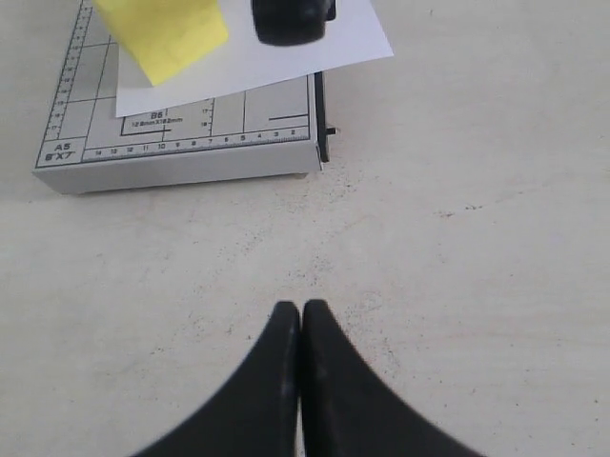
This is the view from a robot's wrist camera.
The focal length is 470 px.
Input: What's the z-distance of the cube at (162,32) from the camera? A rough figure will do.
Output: Roughly 29 centimetres.
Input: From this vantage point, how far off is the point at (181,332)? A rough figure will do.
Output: Roughly 27 centimetres.
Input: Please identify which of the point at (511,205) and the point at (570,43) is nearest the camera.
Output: The point at (511,205).
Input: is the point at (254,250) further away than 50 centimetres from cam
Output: Nope.
